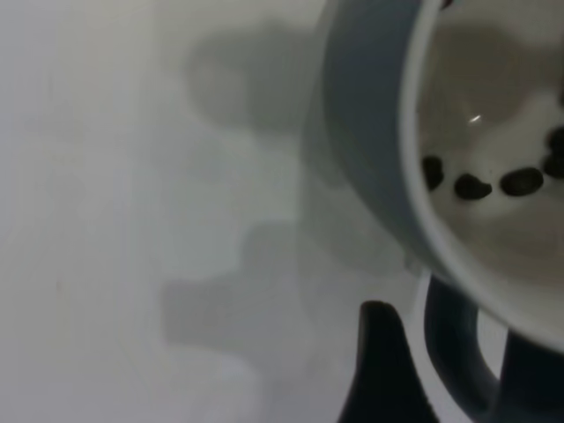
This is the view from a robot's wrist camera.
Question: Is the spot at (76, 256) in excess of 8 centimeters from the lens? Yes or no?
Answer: Yes

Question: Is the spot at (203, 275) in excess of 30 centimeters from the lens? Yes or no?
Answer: No

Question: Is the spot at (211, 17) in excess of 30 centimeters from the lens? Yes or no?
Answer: No

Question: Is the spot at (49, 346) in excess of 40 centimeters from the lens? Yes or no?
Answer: No

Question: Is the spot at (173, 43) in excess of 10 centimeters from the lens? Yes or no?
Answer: Yes

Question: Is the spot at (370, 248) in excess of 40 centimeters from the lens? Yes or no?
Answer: No

